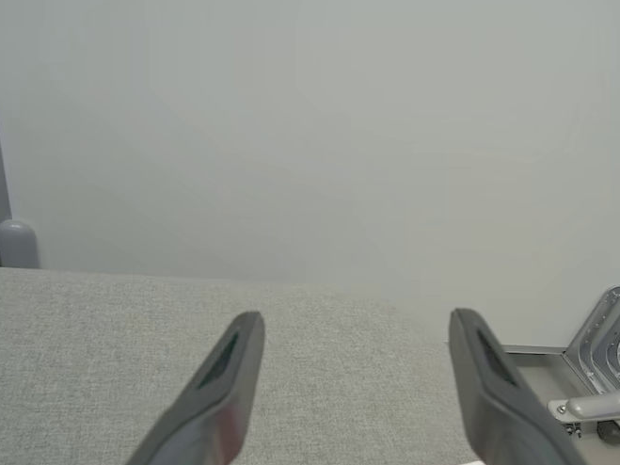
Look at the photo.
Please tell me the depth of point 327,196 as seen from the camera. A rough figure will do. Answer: 62 centimeters
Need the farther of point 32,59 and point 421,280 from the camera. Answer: point 421,280
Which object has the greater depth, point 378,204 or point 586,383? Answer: point 586,383
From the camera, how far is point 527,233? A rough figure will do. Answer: 70 centimeters
